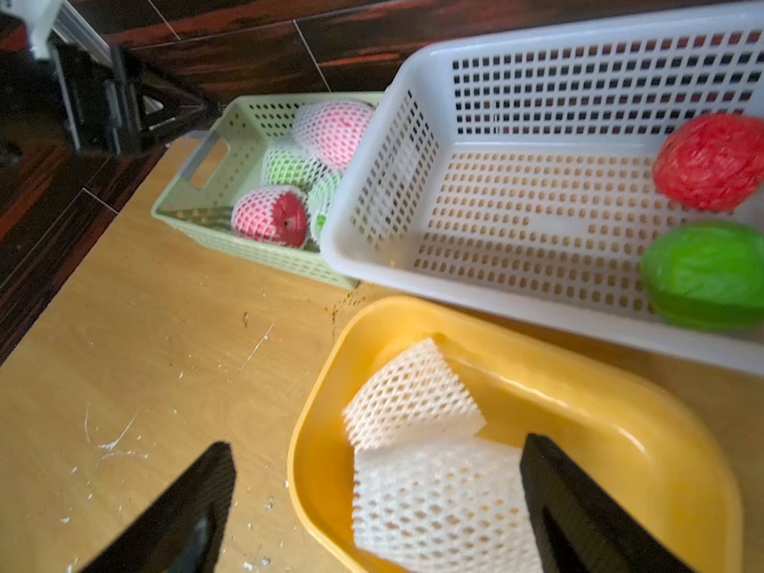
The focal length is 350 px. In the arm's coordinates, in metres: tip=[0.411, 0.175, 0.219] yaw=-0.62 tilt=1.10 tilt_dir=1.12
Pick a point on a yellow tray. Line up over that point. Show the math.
Yellow tray: at (620, 420)
Going straight down, the gripper lands at: (451, 491)
Error right in the image ≈ 0.114 m
Error up in the image ≈ 0.041 m
Image right, in the arm's axes = (cos(yaw), sin(yaw)) = (cos(-0.62), sin(-0.62)) = (0.814, -0.581)
Image up, in the arm's axes = (-sin(yaw), cos(yaw)) = (0.581, 0.814)
Move = error right · image right + error up · image up = 0.114 · (0.814, -0.581) + 0.041 · (0.581, 0.814) = (0.117, -0.033) m
Target = tip + move = (0.411, 0.175) + (0.117, -0.033) = (0.528, 0.142) m
Distance to move = √(0.117² + (-0.033)²) = 0.122 m
Lined up to begin with (within 0.02 m)? 0.122 ≥ 0.02, so no
